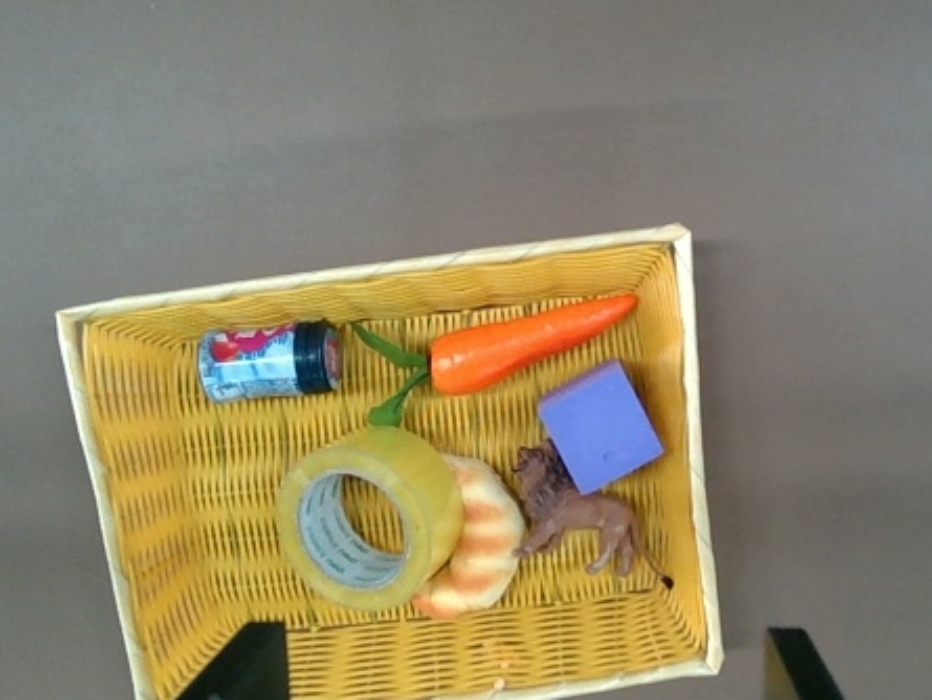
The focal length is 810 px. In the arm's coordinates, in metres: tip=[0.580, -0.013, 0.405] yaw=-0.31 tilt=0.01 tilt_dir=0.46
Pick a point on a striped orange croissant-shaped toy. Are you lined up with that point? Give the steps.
Striped orange croissant-shaped toy: pixel (472, 562)
Going straight down, the gripper lands at: (560, 375)
Error right in the picture ≈ -0.061 m
Error up in the picture ≈ -0.122 m
Picture right, in the arm's axes = (cos(yaw), sin(yaw)) = (cos(-0.31), sin(-0.31)) = (0.952, -0.305)
Picture up, in the arm's axes = (-sin(yaw), cos(yaw)) = (0.305, 0.952)
Move = error right · picture right + error up · picture up = -0.061 · (0.952, -0.305) + (-0.122) · (0.305, 0.952) = (-0.095, -0.098) m
Target = tip + move = (0.580, -0.013) + (-0.095, -0.098) = (0.485, -0.111) m
Distance to move = √((-0.095)² + (-0.098)²) = 0.136 m
Lined up (within 0.02 m)? 0.136 ≥ 0.02, so no
